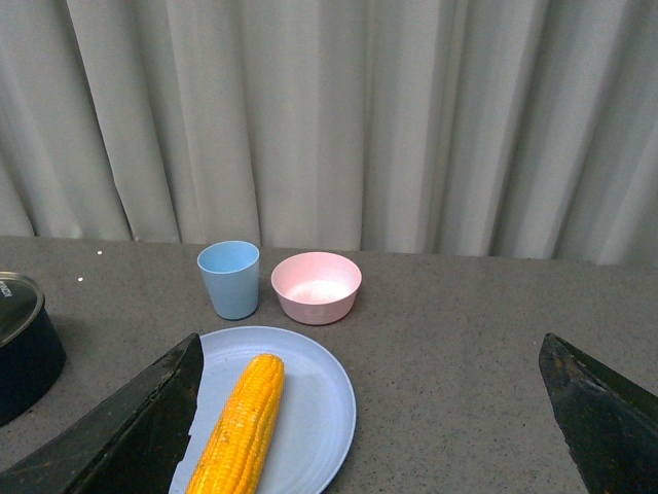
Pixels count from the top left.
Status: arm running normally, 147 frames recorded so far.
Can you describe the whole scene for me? A grey-brown table stands in front of a pale, pleated curtain. On it are a light plate holding yellow corn, a blue cup and a pink bowl behind the plate, and a dark pot with a lid at the left edge. Two dark gripper fingers reach in from the lower left and lower right.
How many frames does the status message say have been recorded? 147 frames.
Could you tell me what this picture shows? It shows a gripper's view of a grey-brown tabletop with a few pieces of tableware and an ear of corn in front of a pale curtain.
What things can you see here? I can see a plate with an ear of corn on it, a blue cup, a pink bowl, a dark lidded pot, a curtain and two dark gripper fingers.
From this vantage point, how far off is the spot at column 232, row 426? Roughly 34.1 centimeters.
